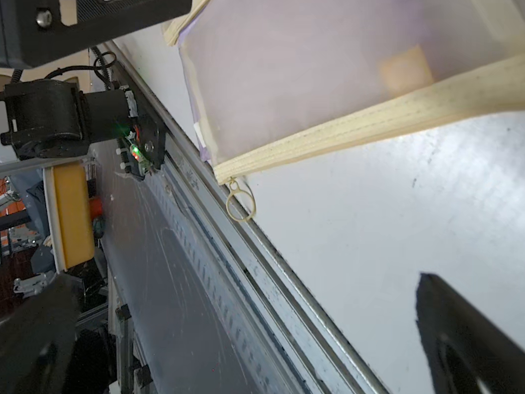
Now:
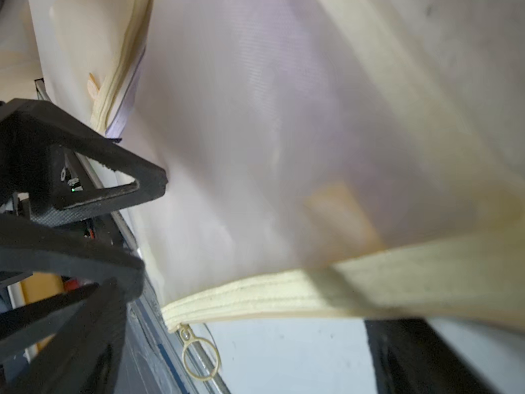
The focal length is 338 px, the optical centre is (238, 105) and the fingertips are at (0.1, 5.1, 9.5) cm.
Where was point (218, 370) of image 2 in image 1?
[252, 216]
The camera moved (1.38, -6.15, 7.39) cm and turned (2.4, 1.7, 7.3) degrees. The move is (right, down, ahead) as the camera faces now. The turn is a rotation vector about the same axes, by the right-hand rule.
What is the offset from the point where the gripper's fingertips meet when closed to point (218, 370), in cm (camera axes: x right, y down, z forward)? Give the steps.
Same point in image 1: (252, 216)
Lens distortion: small
Corrected for the turn = (252, 216) rotated by (-2.4, -1.7, -7.3) degrees = (257, 230)
Parallax in y = 230 - 370 = -140 px
Pixels from centre = 230 - 105 = 125 px
Depth = (focal length * move down - pixels from centre * move ahead) / parallax = (338 * (-6.15) - 125 * 7.39) / (-140) = (-2078.7 - 923.75) / (-140) = -3002.45 / (-140) = 21.4 cm
Right of the camera ~ -1.3 cm
Down from the camera ~ 15.7 cm
From the fingertips = (right, down, depth) - fingertips = (-1.3, 15.7, 21.4) - (0.1, 5.1, 9.5) = (-1.4, 10.6, 11.9) cm
Is that point where the fingertips would close? no
